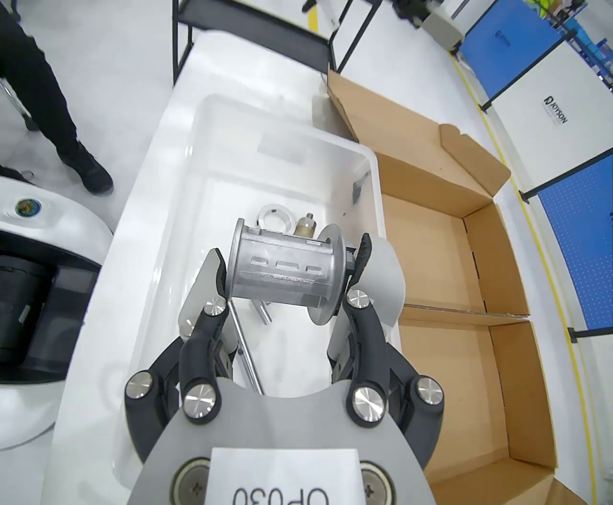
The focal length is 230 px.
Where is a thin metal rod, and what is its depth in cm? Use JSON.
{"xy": [246, 349], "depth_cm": 22.6}
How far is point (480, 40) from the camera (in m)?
2.694
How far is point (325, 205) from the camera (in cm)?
33.5
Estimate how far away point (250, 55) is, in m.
0.401
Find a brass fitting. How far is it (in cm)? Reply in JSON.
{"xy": [305, 225], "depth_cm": 28.8}
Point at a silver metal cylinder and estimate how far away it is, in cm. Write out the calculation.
Position in the image: (282, 273)
Opposite edges: (227, 269), (345, 275)
Size in pixels = √((345 - 227)² + (275 - 269)²) = 118 px
Actual size ≈ 5.3 cm
Distance = focal length × actual size / size in pixels = 230 × 5.3 / 118 = 10.3 cm
